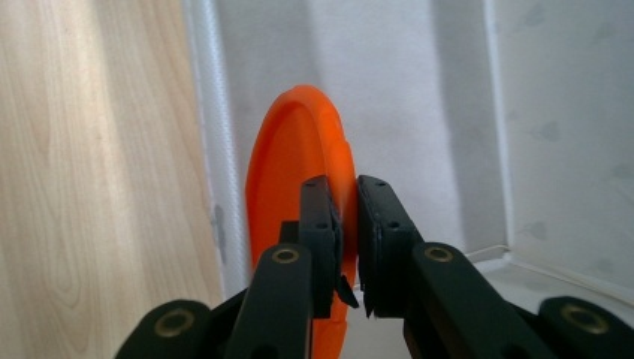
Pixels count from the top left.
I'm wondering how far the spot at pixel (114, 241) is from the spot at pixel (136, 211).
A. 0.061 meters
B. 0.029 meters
B.
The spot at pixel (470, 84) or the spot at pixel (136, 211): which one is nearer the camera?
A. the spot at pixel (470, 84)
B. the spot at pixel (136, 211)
B.
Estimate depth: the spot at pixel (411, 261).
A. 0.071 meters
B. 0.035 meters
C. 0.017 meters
A.
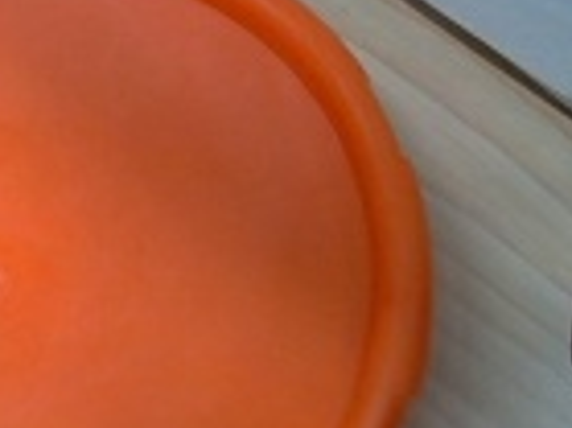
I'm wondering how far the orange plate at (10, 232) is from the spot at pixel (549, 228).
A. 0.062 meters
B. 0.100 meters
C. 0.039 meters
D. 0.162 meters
B.
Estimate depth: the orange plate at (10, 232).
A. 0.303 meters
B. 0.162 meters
B.
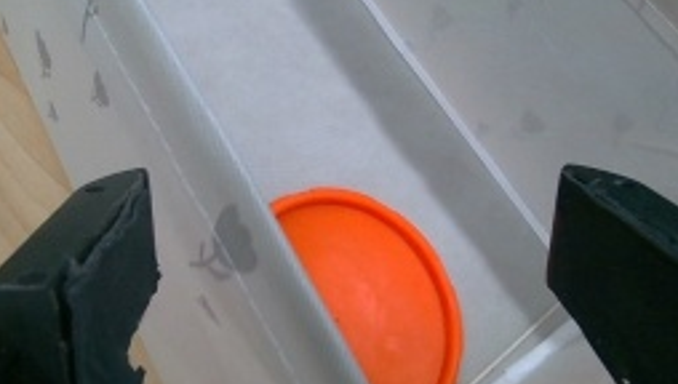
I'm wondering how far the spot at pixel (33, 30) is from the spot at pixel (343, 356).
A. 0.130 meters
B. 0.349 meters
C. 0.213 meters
C.
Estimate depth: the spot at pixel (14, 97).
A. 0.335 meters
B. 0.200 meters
A.
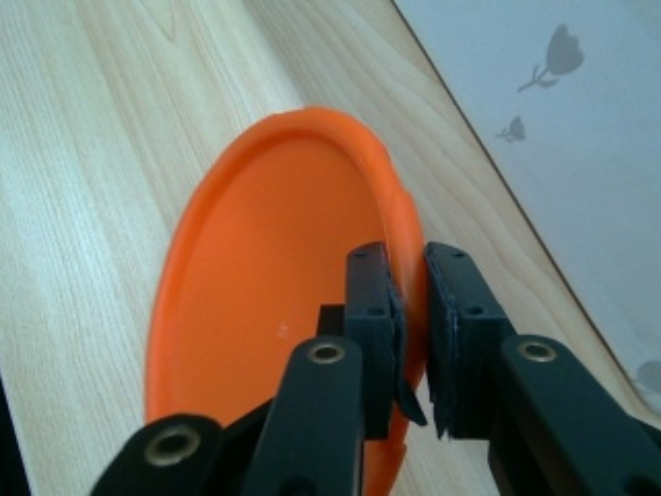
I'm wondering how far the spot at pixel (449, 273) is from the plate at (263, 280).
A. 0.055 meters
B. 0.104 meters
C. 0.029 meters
B.
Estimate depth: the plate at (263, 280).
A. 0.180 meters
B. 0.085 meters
A.
